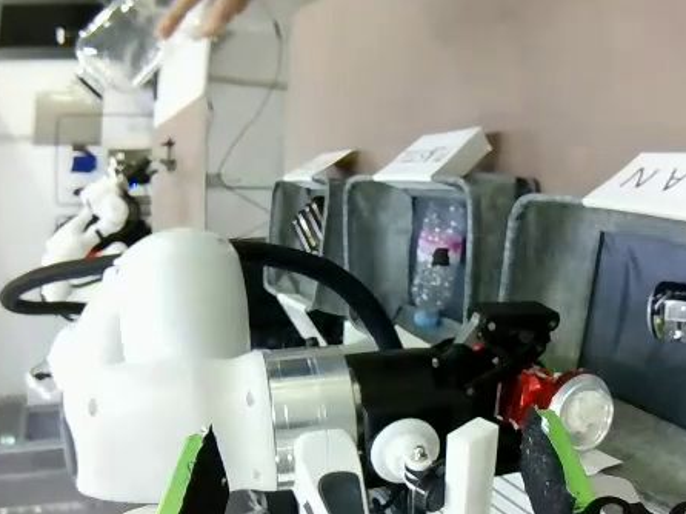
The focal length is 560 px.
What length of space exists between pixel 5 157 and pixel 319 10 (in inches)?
208.22

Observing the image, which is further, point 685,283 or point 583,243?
point 583,243

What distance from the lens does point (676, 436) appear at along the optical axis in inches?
16.84

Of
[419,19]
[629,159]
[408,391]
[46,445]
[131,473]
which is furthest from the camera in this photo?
[46,445]

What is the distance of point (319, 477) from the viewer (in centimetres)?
27.4

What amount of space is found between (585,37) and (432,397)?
43.5cm

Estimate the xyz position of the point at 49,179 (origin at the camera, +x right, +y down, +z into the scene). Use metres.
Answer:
(-3.065, -0.863, 5.330)

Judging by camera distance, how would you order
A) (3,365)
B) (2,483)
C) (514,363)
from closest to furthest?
(514,363) → (2,483) → (3,365)

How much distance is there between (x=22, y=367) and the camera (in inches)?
212.50

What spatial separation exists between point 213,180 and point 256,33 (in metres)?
1.557

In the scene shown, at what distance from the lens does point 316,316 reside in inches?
36.48

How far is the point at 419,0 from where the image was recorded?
2.604 feet

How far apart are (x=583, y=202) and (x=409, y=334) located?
0.389 m

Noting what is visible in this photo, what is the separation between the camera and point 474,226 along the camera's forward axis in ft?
1.855

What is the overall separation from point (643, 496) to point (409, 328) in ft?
1.474

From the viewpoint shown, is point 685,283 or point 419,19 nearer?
point 685,283

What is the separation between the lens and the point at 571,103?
0.557 m

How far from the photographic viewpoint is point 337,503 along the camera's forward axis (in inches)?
10.84

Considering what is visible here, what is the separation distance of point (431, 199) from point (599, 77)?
309 millimetres

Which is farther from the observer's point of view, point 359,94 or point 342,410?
point 359,94

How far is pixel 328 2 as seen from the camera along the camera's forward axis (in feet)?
3.469

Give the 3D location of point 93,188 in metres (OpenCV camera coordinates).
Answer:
(-1.016, -0.293, 2.134)

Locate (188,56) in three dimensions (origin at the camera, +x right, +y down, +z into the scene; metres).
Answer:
(-0.645, -0.850, 2.207)
